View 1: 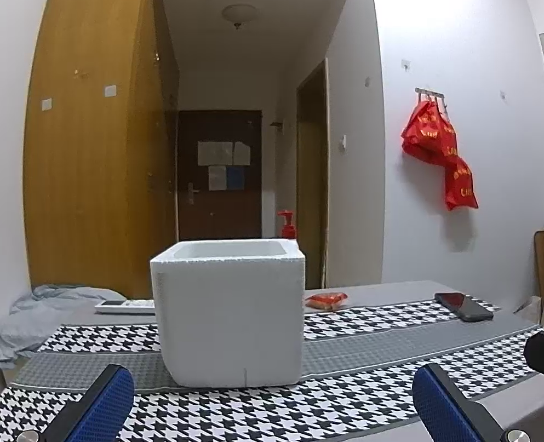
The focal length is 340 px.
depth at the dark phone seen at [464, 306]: 617 mm
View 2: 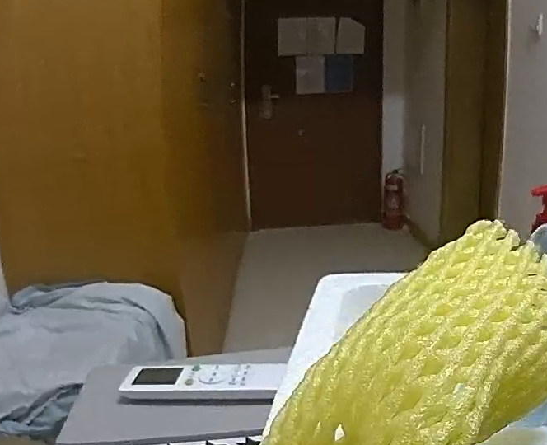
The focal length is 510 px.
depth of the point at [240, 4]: 3626 mm
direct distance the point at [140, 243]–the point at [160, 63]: 504 mm
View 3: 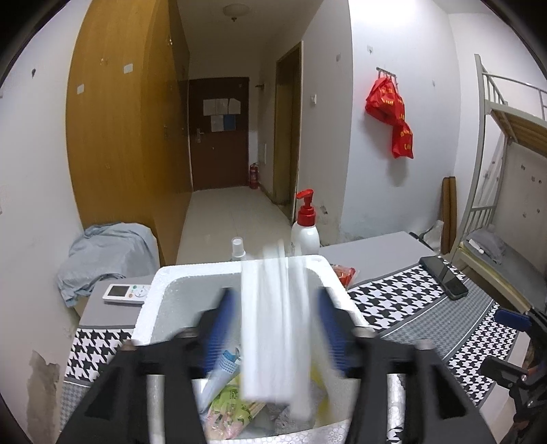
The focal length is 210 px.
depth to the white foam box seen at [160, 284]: 172 mm
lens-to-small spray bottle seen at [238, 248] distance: 311 mm
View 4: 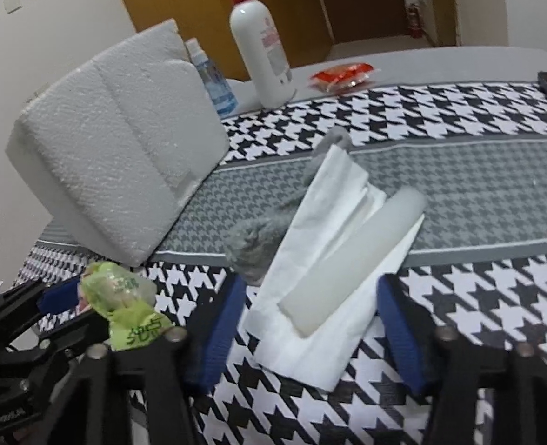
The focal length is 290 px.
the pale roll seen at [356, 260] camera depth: 145 mm
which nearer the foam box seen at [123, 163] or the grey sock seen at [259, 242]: the grey sock
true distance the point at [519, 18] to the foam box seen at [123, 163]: 1390 mm
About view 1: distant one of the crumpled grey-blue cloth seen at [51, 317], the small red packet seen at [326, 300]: the crumpled grey-blue cloth
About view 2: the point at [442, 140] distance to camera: 2842 mm
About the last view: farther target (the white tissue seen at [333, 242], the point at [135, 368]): the white tissue seen at [333, 242]
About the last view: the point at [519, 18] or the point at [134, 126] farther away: the point at [519, 18]
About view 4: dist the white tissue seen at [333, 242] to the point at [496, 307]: 97 mm
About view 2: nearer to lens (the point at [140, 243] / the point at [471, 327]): the point at [471, 327]
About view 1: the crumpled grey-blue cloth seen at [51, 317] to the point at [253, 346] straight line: 1234 mm
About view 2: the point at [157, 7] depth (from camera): 1285 mm
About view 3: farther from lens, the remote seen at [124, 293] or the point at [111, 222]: the point at [111, 222]
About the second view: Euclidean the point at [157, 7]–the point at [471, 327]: 1379 mm
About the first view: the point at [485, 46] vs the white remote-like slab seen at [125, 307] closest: the white remote-like slab seen at [125, 307]
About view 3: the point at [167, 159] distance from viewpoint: 1617 mm
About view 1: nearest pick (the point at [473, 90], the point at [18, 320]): the point at [18, 320]
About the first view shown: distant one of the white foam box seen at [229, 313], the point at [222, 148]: the point at [222, 148]
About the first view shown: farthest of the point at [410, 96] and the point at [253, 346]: the point at [410, 96]
